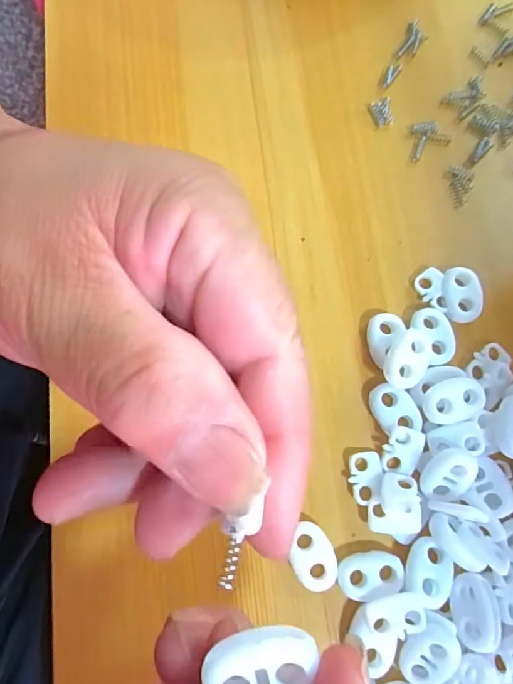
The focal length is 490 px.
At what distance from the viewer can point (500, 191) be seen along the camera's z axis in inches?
8.22

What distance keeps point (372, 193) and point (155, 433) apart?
0.516ft

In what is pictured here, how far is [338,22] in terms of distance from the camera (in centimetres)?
22.8

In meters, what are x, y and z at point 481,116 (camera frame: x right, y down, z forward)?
(0.099, -0.099, 0.215)

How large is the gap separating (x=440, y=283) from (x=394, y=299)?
19mm

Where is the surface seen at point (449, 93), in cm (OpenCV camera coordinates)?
(8.6, -11.1, 21.8)

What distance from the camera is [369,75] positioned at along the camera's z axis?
0.220 m

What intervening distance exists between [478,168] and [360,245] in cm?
6.4

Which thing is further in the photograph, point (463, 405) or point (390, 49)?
point (390, 49)

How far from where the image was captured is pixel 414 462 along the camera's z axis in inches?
6.91

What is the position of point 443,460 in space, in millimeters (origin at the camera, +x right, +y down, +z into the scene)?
(64, 40, 167)

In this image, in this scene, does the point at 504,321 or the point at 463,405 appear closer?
the point at 463,405

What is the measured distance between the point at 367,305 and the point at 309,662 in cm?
13.2

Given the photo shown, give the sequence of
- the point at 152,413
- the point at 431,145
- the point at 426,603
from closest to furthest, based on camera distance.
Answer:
the point at 152,413 → the point at 426,603 → the point at 431,145

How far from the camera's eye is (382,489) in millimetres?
171

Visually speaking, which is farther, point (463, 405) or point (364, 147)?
point (364, 147)

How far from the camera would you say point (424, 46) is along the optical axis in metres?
0.226

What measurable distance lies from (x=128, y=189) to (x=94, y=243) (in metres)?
0.013

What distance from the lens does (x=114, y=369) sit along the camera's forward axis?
8.7 centimetres

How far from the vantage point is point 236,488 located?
0.294 ft

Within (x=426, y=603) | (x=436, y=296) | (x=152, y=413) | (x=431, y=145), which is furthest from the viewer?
(x=431, y=145)

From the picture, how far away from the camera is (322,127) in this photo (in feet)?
0.706

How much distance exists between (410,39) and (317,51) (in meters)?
0.043
